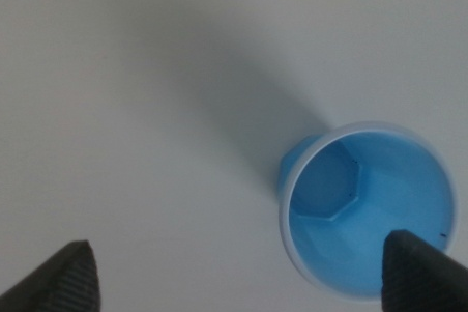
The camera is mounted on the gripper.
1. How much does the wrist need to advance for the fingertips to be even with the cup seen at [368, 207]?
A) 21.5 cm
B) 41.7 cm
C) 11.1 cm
C
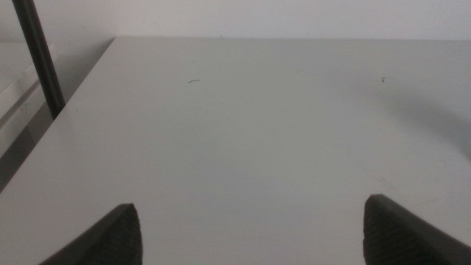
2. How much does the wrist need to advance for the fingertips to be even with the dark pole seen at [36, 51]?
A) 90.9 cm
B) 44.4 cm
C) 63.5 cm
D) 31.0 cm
D
